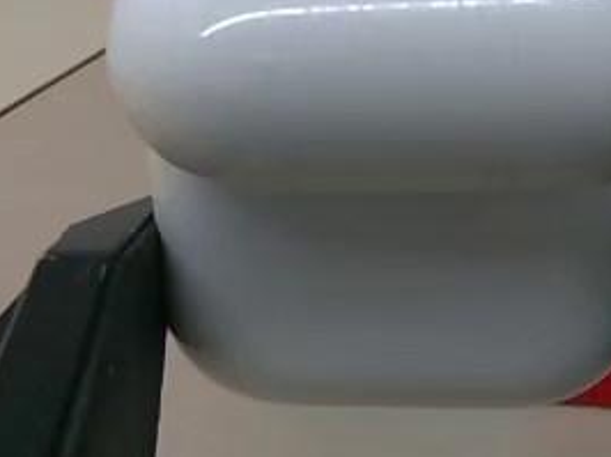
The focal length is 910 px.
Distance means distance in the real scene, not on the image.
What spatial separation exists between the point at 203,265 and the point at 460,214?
1.01 inches

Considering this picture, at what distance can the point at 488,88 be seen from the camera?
0.07 meters

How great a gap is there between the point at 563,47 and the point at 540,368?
0.117ft

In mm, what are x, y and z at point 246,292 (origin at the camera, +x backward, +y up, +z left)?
(-91, -6, 6)

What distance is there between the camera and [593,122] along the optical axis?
0.241 feet

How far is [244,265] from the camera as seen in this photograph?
90mm

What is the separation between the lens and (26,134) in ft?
1.24

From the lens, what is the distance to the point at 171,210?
0.295ft

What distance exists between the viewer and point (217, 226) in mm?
88

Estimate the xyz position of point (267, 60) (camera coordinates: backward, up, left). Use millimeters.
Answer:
(-74, 14, 3)

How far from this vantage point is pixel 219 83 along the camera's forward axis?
0.244 feet

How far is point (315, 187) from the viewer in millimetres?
82

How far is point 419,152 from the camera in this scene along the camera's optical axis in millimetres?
76

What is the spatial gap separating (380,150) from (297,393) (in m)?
0.03

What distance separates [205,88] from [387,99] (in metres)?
0.01

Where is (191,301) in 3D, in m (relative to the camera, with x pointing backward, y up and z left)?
(-0.094, -0.007, 0.012)
